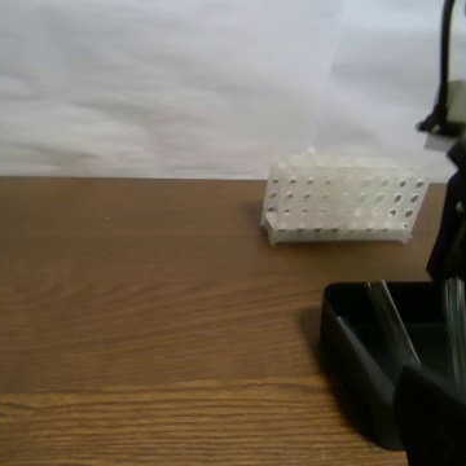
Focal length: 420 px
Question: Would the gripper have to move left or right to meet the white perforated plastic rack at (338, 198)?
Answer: Right.

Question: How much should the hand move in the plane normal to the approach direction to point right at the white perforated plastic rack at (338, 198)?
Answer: Right by 16.2 cm, down by 10.1 cm.

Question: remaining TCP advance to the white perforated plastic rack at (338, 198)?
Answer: 38.0 cm.

